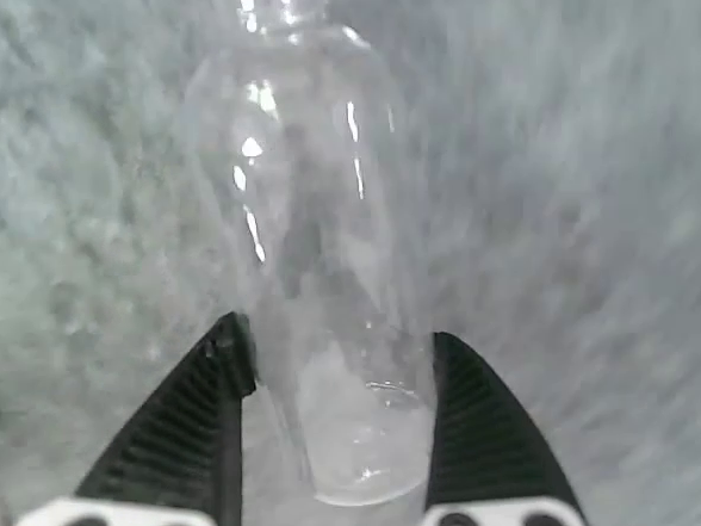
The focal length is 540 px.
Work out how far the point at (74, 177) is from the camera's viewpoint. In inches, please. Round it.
5 in.
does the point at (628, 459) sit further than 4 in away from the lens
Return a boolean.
True
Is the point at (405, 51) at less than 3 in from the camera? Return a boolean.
False
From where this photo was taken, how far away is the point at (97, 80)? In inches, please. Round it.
5 in.
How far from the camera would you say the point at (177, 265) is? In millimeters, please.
142 mm.
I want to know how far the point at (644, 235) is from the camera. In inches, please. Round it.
5 in.
